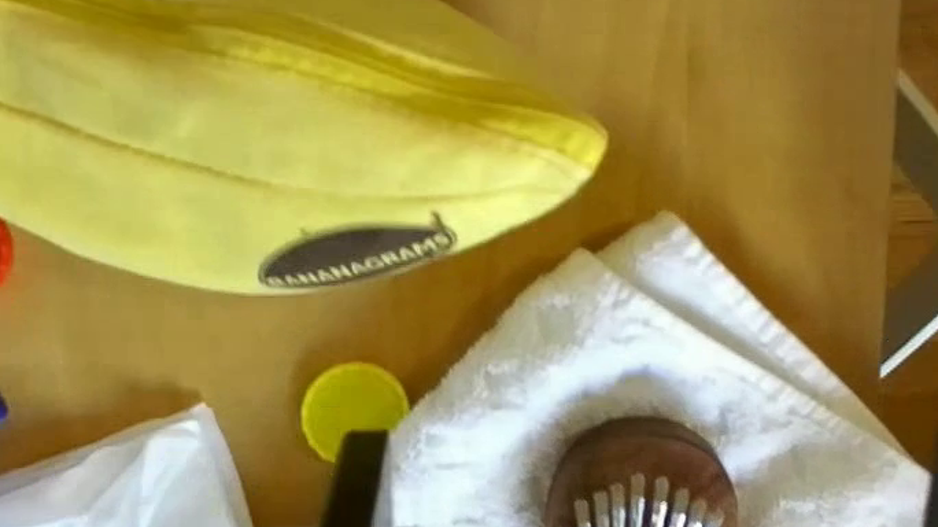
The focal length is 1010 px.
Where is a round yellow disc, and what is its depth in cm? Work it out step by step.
Position in the image: (351, 411)
Edge pixels: (301, 431), (396, 378)
Size in pixels = √((396 - 301)² + (431 - 378)²) = 109 px
Real size ≈ 3.2 cm
Distance from the camera = focal length × real size / size in pixels = 1010 × 3.2 / 109 = 29.7 cm
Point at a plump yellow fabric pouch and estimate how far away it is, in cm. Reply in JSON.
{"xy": [198, 96], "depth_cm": 23.4}
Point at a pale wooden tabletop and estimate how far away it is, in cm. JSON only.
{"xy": [745, 17], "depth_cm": 28.2}
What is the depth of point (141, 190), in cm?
24.7
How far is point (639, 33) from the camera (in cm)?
28.2
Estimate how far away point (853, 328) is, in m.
0.300
